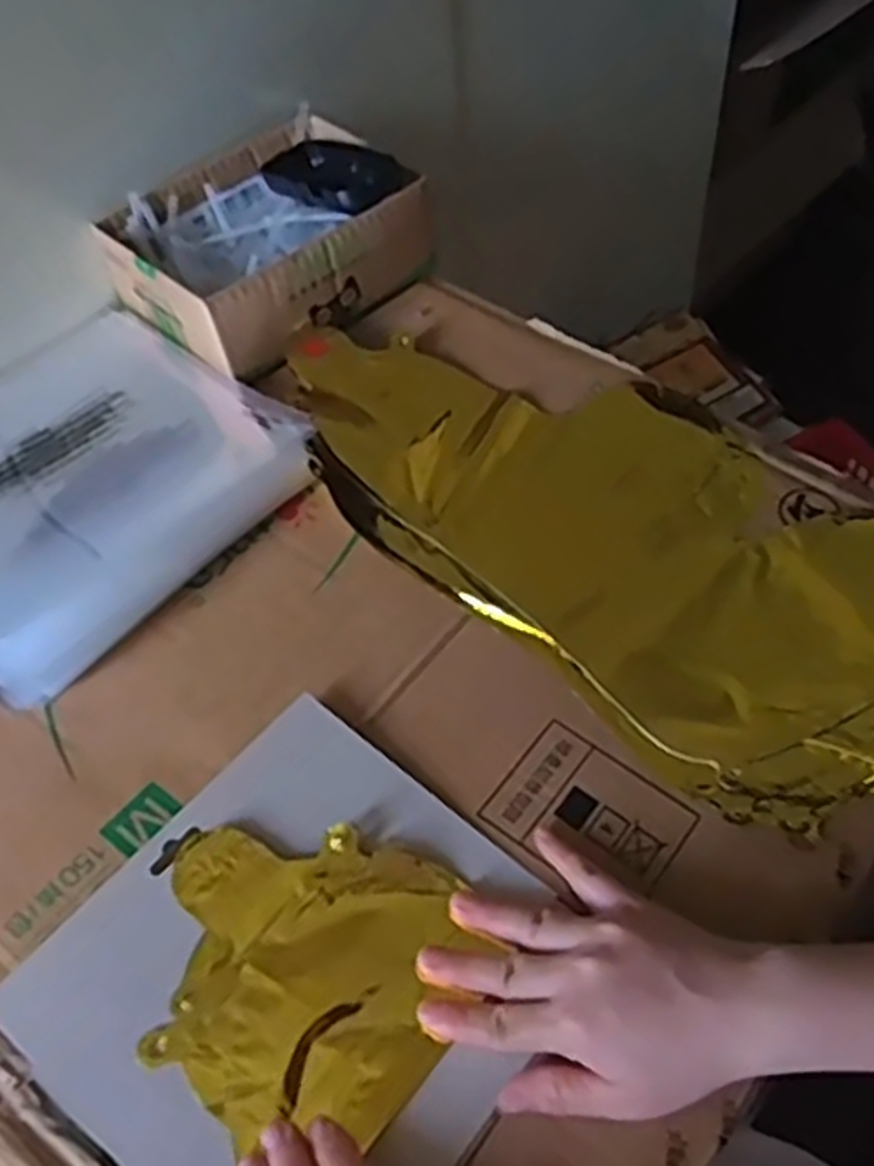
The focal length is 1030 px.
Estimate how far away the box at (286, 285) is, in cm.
68.5
